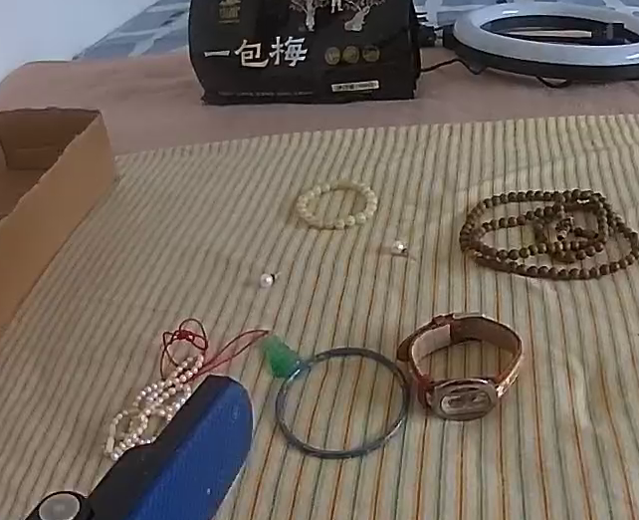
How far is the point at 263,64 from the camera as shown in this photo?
602 mm

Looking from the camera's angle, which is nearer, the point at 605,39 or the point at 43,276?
the point at 43,276

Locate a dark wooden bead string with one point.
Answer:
(550,231)

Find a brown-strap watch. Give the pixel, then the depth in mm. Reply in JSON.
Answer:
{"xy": [463, 376], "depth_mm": 315}

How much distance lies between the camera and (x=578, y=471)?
0.833 feet

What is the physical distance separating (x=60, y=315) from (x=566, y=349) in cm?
33.4

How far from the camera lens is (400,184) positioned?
1.510 feet

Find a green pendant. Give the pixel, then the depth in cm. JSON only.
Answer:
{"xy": [282, 359], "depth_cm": 34.5}

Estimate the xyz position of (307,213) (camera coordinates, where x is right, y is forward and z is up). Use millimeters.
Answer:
(-9, 445, 33)

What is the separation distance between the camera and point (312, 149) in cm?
52.6

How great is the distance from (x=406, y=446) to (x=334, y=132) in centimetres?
31.9

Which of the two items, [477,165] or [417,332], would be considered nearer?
[417,332]

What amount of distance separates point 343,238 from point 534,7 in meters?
0.510

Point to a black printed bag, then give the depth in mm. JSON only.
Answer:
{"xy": [304, 27], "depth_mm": 580}

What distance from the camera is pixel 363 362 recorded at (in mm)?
334

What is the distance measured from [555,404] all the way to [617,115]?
337mm

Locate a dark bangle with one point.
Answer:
(343, 400)

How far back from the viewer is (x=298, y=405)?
1.046ft

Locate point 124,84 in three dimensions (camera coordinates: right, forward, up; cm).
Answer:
(-26.0, 73.9, 21.2)

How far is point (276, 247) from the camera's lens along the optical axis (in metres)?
0.425

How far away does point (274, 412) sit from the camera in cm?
31.9

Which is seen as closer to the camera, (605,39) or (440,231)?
(440,231)

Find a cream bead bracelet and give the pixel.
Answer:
[338,201]
